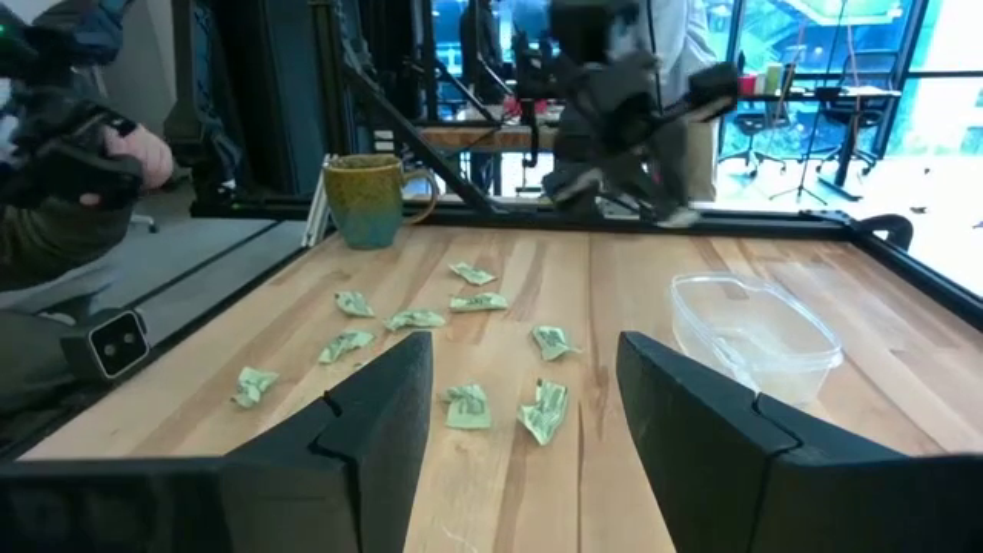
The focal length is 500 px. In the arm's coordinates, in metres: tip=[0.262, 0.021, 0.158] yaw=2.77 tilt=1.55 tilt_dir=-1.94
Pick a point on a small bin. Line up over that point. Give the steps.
Small bin: pixel (748, 331)
Spot straight below the gripper: below the picture
Gap right in the picture ≈ 0.214 m
Gap up in the picture ≈ 0.304 m
Picture right, in the arm's axes = (cos(yaw), sin(yaw)) = (cos(2.77), sin(2.77)) = (-0.932, 0.363)
Picture up, in the arm's axes = (-sin(yaw), cos(yaw)) = (-0.363, -0.932)
Move = gap right * picture right + gap up * picture up = 0.214 * (-0.932, 0.363) + 0.304 * (-0.363, -0.932) = (-0.310, -0.206) m
Target = tip + move = (0.262, 0.021) + (-0.310, -0.206) = (-0.048, -0.185) m
Distance to move = sqrt((-0.310)^2 + (-0.206)^2) = 0.372 m
Lined up before the move (within 0.02 m)? 0.372 >= 0.02, so no
